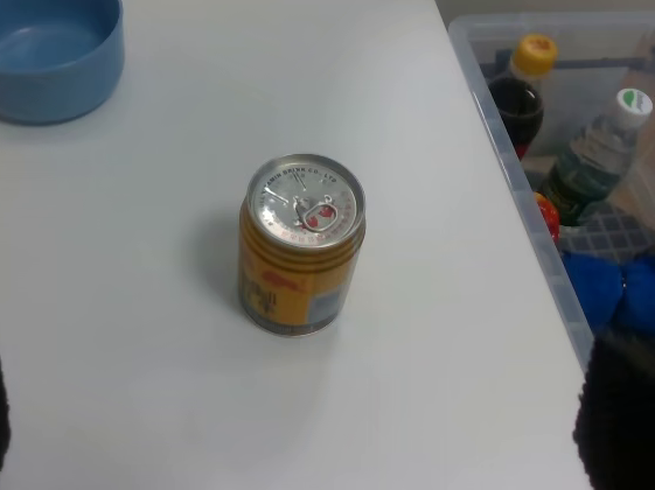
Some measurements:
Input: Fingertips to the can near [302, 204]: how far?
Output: Distance is 23.1 centimetres.
